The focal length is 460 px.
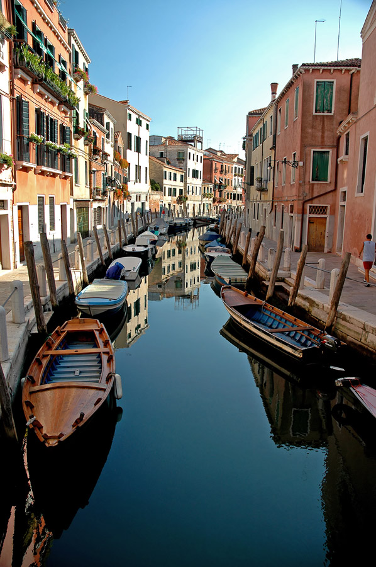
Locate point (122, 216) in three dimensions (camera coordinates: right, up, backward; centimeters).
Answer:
(-528, 543, -3703)

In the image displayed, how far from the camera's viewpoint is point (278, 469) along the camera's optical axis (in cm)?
577

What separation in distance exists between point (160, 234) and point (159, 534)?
34555 mm

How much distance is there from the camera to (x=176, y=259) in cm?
2689

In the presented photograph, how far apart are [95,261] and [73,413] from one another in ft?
41.1

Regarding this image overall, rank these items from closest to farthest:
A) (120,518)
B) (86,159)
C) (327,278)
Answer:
(120,518) < (327,278) < (86,159)

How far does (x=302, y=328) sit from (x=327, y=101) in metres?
13.0

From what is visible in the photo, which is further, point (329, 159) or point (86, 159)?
point (86, 159)

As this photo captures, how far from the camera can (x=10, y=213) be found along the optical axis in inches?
523

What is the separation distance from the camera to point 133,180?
1594 inches

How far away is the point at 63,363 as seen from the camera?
726cm

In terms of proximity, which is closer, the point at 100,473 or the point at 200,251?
the point at 100,473

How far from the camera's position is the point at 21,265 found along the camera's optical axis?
47.3ft

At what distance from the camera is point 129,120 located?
1519 inches

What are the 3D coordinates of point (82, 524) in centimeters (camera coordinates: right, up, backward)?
(-110, -251, -477)

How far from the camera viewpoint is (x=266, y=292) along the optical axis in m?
15.1

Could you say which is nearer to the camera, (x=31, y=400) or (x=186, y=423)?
(x=31, y=400)

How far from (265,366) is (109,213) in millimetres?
25500

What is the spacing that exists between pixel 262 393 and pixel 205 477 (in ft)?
9.38

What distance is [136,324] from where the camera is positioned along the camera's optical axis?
12836 millimetres

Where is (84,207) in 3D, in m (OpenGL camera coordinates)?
(-5.67, 4.16, -25.03)

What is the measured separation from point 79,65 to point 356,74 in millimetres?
13277

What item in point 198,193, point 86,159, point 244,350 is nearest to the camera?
point 244,350
